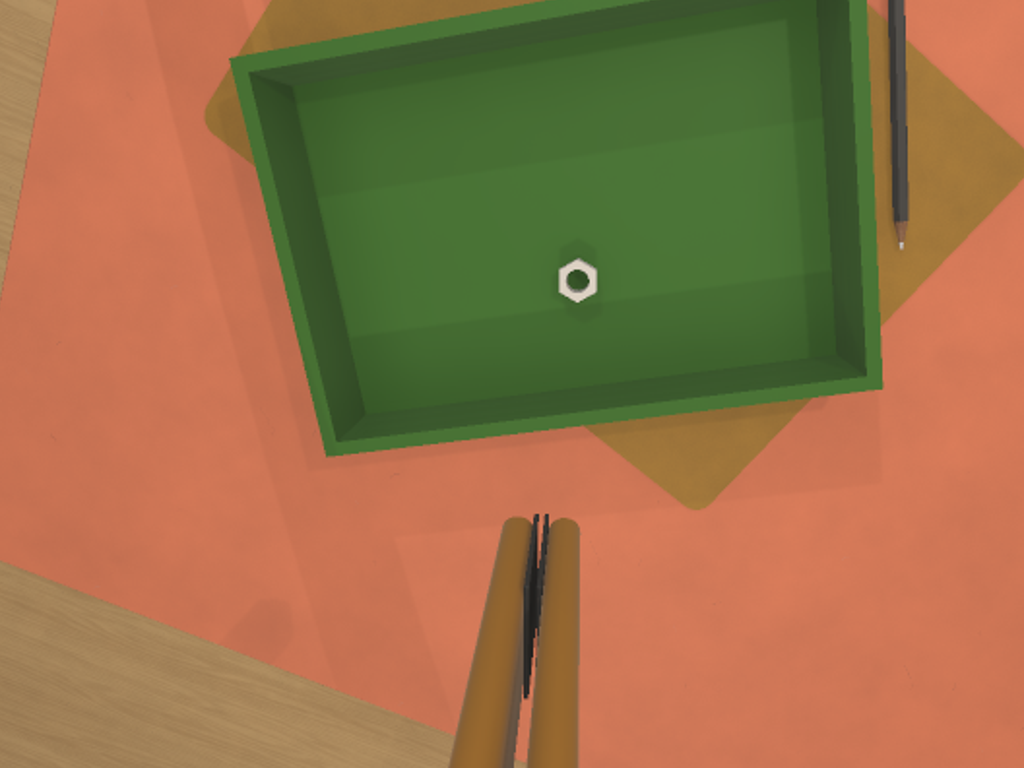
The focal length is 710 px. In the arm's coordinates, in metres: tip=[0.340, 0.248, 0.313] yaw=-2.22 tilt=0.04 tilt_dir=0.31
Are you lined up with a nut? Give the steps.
Nut: pixel (569, 289)
Spot straight below the gripper: (585, 304)
Gap right in the image ≈ -0.009 m
Gap up in the image ≈ 0.009 m
Image right, in the arm's axes = (cos(yaw), sin(yaw)) = (cos(-2.22), sin(-2.22)) = (-0.605, -0.797)
Image up, in the arm's axes = (-sin(yaw), cos(yaw)) = (0.797, -0.605)
Move = gap right * image right + gap up * image up = -0.009 * (-0.605, -0.797) + 0.009 * (0.797, -0.605) = (0.013, 0.002) m
New position = tip + move = (0.340, 0.248) + (0.013, 0.002) = (0.353, 0.250) m
Distance to move = sqrt(0.013^2 + 0.002^2) = 0.013 m
Lined up (within 0.02 m)? 0.013 < 0.02, so yes
